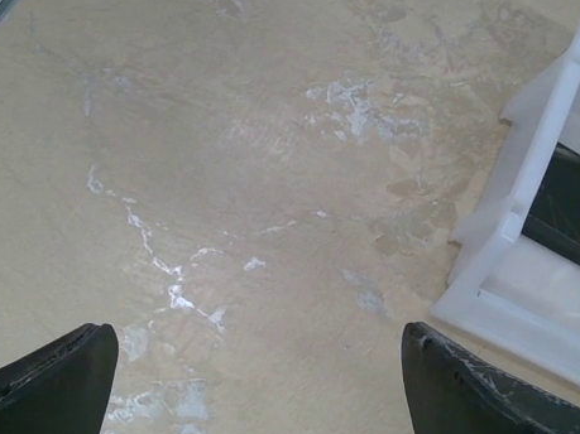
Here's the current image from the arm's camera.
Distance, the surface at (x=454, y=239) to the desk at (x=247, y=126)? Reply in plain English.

Going straight from the surface at (x=454, y=239) to the desk at (x=247, y=126) covers 5.8 inches.

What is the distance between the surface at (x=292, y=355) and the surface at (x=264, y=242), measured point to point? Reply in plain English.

Between the surface at (x=292, y=355) and the surface at (x=264, y=242), the distance is 2.7 inches.

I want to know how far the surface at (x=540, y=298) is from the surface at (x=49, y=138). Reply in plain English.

The segment joining the surface at (x=540, y=298) and the surface at (x=49, y=138) has a length of 12.5 inches.

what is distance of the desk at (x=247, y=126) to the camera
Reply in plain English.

From the look of it, the desk at (x=247, y=126) is 13.5 inches from the camera.

